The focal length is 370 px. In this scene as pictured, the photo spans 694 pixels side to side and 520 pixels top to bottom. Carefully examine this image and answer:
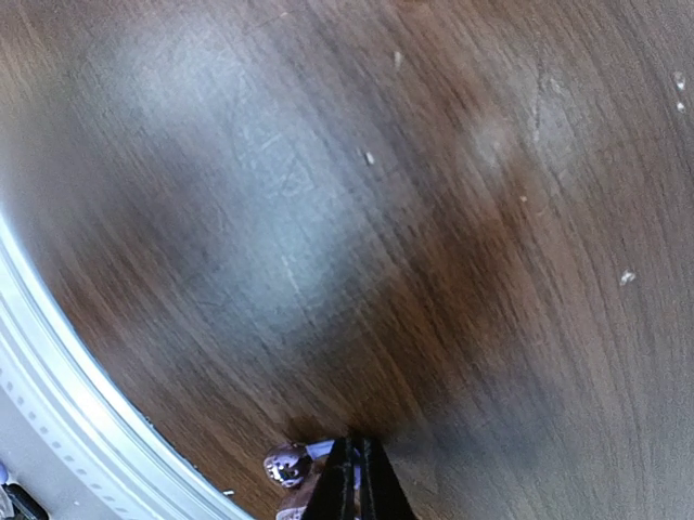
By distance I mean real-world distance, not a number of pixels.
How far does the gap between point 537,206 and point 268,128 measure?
5.4 cm

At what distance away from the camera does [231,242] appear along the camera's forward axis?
79mm

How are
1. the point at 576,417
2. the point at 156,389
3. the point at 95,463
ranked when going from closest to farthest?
the point at 576,417 → the point at 156,389 → the point at 95,463

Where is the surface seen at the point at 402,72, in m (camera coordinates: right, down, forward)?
(0.009, -0.034, 0.060)

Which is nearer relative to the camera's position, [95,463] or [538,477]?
[538,477]

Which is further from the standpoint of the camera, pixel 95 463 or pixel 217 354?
pixel 95 463

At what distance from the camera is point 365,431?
92 millimetres

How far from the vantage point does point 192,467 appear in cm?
11.8

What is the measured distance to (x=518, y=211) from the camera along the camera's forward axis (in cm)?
6.5

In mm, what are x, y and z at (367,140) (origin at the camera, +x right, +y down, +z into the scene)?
(3, -22, 66)

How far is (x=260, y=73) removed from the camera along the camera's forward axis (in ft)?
0.21

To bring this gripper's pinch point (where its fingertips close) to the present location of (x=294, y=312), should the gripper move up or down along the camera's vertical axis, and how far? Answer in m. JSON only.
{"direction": "up", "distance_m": 0.042}

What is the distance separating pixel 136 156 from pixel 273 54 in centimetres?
4.2

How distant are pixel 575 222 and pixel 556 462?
0.07 m

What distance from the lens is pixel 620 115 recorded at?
54 millimetres

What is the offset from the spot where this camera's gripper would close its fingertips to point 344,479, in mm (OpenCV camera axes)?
(-3, -6, -22)

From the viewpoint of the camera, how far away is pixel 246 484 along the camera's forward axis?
0.375 ft

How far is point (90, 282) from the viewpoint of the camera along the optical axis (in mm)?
94

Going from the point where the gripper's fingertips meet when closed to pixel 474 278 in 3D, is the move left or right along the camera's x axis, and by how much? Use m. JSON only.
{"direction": "right", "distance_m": 0.023}

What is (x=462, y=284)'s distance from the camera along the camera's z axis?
0.07 m

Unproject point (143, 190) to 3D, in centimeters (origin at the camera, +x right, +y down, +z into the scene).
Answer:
(-5.1, -1.6, 7.9)

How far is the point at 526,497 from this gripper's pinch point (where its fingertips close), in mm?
60

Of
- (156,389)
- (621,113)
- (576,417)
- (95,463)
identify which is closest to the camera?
(621,113)

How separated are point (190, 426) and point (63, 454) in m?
0.14

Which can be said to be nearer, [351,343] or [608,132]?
[608,132]

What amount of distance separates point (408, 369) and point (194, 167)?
0.218 ft

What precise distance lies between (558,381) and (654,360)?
0.092 ft
